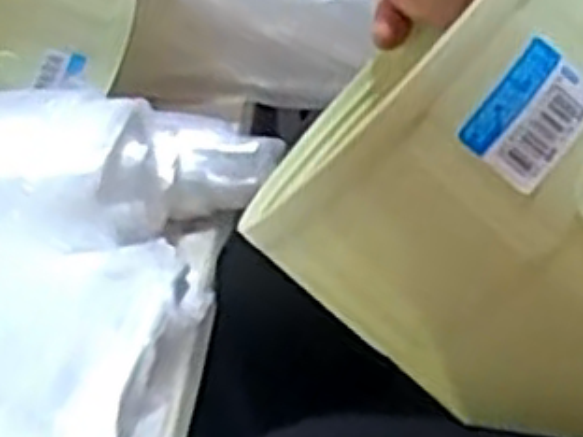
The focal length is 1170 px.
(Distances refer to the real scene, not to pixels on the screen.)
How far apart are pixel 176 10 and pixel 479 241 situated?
50.3 cm

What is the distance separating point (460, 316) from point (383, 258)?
2.7 cm

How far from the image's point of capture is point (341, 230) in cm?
32.9

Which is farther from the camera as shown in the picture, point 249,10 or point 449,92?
point 249,10

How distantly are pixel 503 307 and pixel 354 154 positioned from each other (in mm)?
60

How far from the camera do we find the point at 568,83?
316 mm

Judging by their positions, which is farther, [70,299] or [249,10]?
[249,10]

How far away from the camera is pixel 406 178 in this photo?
315mm

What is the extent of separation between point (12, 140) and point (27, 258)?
76mm

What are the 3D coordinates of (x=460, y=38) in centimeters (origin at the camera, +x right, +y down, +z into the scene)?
(4.3, -4.7, 31.1)

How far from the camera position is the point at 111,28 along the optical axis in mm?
650

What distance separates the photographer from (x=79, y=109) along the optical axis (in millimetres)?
538

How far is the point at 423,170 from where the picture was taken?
12.34 inches

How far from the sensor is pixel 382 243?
1.068 ft

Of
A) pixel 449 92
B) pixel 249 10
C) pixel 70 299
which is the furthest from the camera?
pixel 249 10

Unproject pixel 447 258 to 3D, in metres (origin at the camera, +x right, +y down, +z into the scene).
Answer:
(0.042, 0.011, 0.324)

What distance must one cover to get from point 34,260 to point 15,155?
66 millimetres

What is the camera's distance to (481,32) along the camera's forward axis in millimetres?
312

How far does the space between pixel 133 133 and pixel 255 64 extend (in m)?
0.305

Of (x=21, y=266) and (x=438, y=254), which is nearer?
(x=438, y=254)

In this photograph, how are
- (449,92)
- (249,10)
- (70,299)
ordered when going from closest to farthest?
(449,92)
(70,299)
(249,10)

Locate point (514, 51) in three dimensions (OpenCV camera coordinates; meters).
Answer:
(0.057, -0.043, 0.313)

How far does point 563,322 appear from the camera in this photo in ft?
1.082
